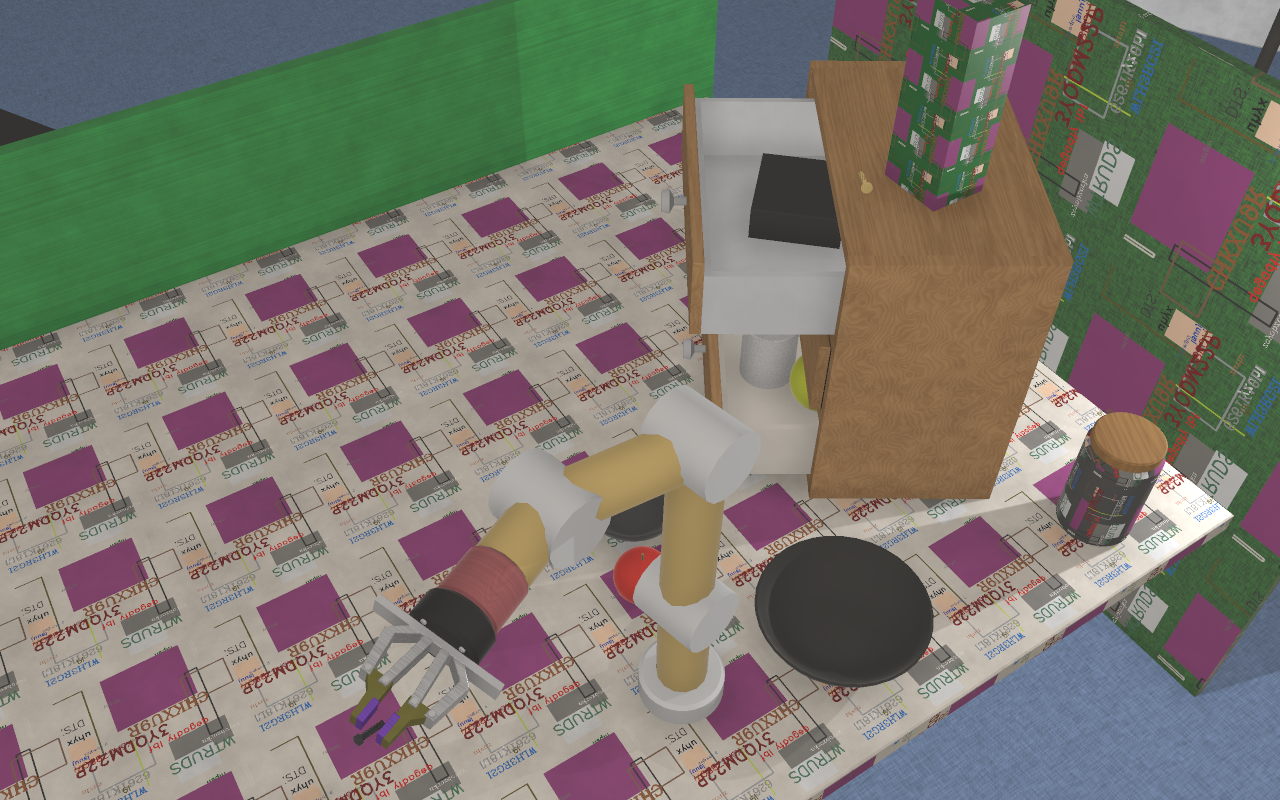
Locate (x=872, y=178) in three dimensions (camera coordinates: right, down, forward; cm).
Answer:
(24.4, -23.2, 121.2)

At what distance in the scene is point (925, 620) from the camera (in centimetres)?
121.3

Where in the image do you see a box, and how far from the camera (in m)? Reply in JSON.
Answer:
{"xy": [953, 96], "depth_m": 1.083}

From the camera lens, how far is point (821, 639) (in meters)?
1.24

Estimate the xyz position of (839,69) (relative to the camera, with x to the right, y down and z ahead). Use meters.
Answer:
(0.235, -0.389, 1.361)

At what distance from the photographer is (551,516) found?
883 millimetres

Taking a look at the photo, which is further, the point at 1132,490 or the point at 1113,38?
the point at 1113,38

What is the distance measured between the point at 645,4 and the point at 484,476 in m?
0.82

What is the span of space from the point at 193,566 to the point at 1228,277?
4.523 feet

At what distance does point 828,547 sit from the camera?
1280 millimetres

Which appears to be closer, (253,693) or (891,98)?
(253,693)

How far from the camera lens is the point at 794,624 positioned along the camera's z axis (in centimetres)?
124.8

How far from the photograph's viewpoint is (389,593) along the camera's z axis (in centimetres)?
127.9

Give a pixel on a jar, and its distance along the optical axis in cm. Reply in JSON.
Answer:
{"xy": [1111, 478], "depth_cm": 124.2}

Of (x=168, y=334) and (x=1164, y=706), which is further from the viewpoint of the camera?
(x=1164, y=706)

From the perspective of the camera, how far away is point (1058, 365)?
192.3 centimetres

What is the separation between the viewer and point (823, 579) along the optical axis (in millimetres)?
1281

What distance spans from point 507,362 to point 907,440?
53.8cm

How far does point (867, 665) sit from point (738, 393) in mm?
400
